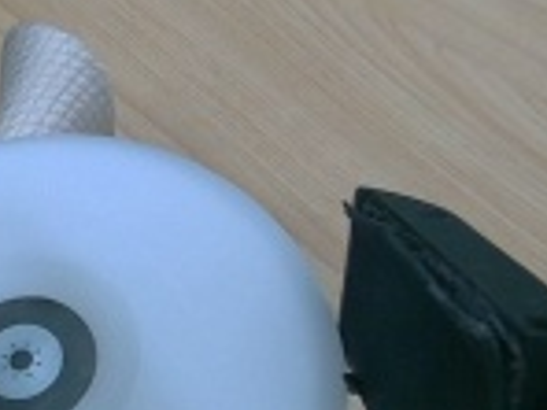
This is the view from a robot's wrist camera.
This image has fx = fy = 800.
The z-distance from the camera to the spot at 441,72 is 12.2in.
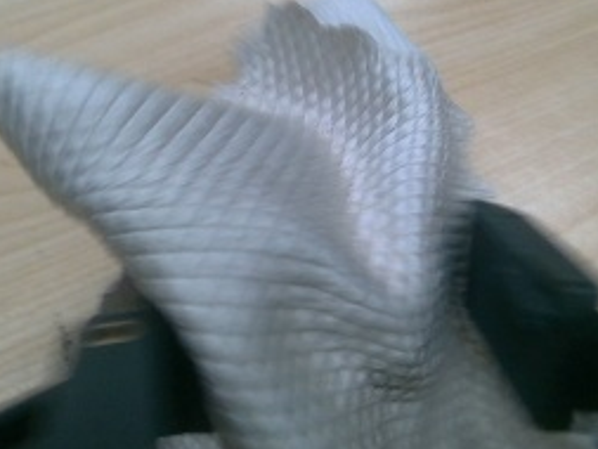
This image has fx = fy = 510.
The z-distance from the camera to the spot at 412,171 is 4.0in.
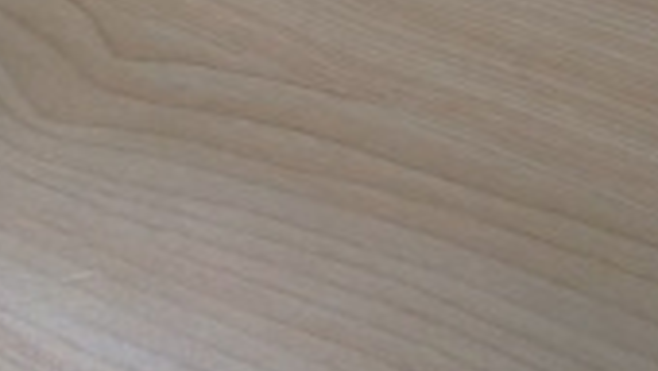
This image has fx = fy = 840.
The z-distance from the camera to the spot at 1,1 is 8.6in.
